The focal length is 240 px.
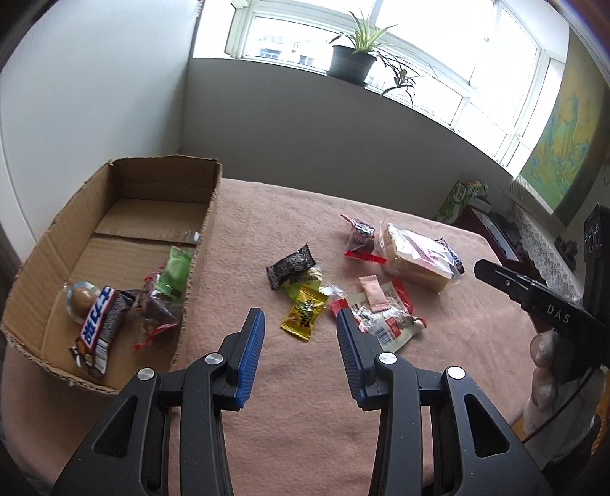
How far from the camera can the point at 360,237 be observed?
275 mm

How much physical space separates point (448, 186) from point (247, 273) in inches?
38.52

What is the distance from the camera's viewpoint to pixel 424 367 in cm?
19.7

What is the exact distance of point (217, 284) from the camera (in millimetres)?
211

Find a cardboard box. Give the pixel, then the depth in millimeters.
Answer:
[126, 179], 237 millimeters

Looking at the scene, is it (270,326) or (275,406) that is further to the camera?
(270,326)

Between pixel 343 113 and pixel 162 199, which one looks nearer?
pixel 162 199

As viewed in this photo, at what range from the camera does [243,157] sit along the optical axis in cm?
72.1

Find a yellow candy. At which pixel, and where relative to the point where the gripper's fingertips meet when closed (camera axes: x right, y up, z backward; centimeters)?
[304,312], offset (0.3, -1.7, -7.2)

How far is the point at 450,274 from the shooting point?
0.27 metres

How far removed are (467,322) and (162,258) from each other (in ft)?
1.27

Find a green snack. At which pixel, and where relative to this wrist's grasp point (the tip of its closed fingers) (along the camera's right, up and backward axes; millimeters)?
(174, 275), offset (-94, 19, -26)

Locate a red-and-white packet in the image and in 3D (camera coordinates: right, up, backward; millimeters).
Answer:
(385,320), at (84, -66, -215)

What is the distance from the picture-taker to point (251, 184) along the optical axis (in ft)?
1.13

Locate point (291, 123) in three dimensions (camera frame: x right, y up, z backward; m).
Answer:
(-0.030, 0.408, -0.653)

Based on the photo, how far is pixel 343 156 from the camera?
0.75 metres

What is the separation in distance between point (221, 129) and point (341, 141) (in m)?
0.39

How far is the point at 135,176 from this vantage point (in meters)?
0.24

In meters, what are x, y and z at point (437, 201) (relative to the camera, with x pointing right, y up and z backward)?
(0.611, 0.235, -0.903)

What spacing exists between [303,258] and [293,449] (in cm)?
17.0

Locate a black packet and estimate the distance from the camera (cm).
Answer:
[291,264], 22.7 cm

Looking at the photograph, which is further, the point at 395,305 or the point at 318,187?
the point at 318,187
